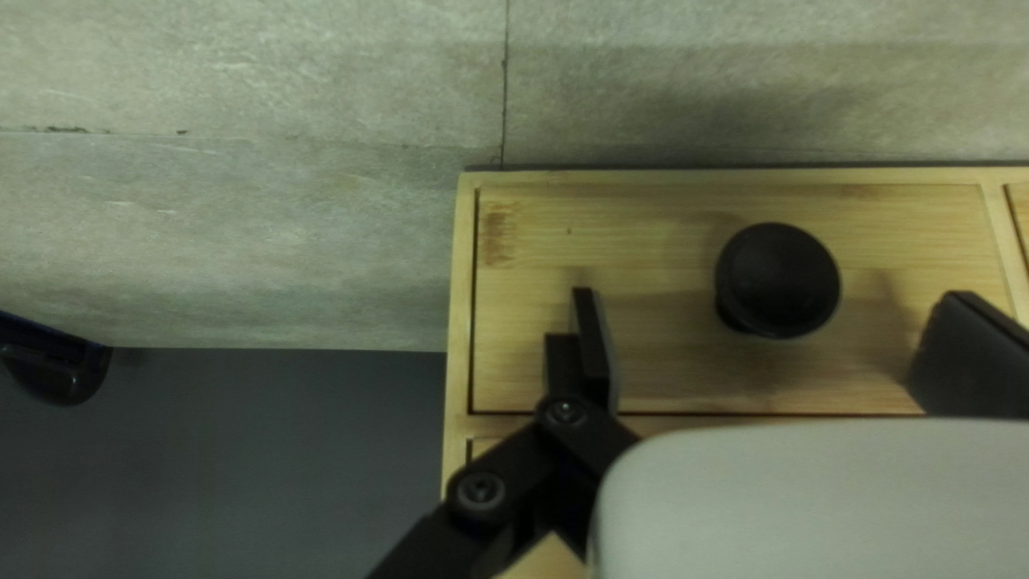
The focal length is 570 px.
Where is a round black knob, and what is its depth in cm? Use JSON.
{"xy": [778, 279], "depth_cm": 15.4}
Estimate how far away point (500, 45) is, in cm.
13.6
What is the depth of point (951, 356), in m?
0.137
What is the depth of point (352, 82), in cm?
15.0
